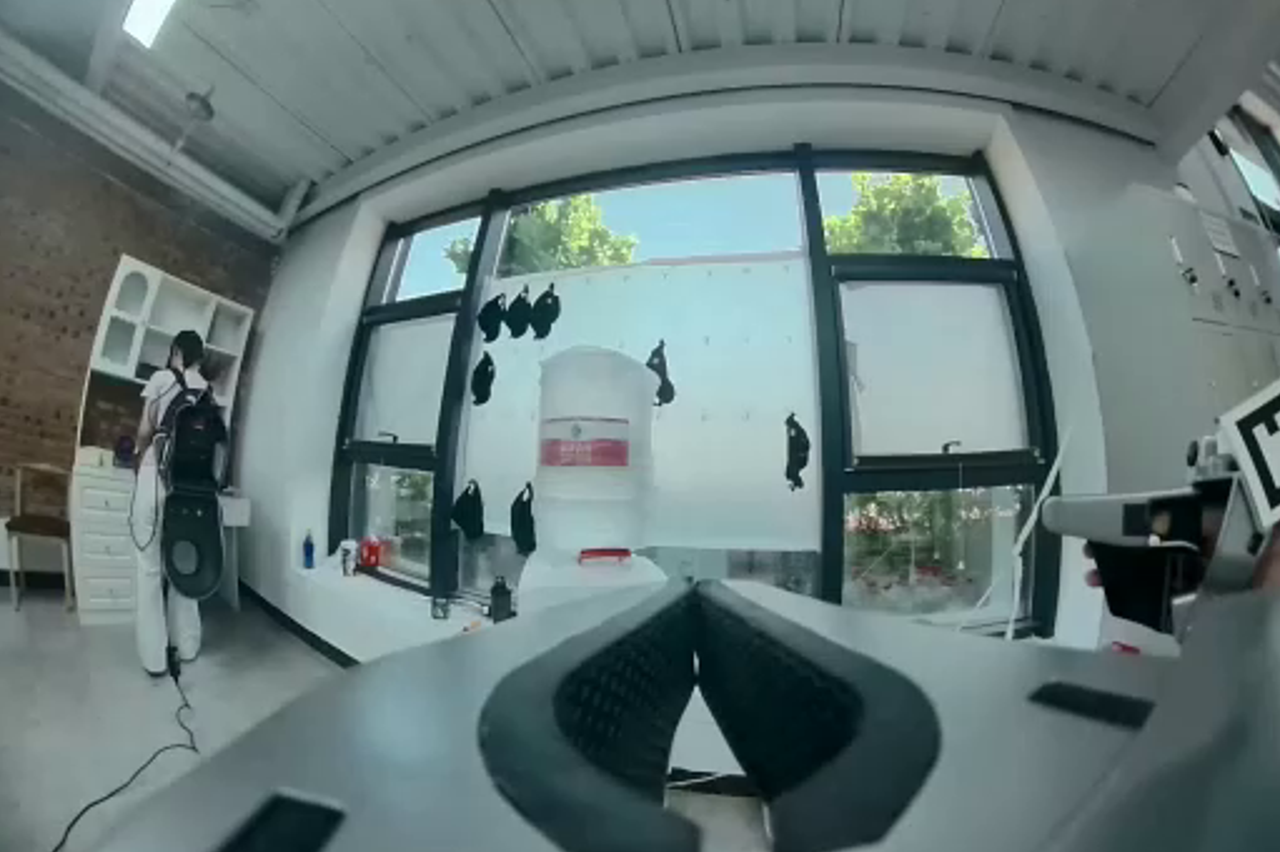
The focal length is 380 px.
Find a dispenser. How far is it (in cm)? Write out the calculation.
Location: (587, 474)
Opposite edges: (534, 479), (652, 479)
Span in pixels = 652 - 534 = 118 px
Physical span ≈ 24.6 cm
Distance = focal length * physical span / span in pixels = 380 * 24.6 / 118 = 79.2 cm
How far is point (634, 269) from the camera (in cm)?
172.2
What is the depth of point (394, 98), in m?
1.52
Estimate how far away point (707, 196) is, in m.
1.75
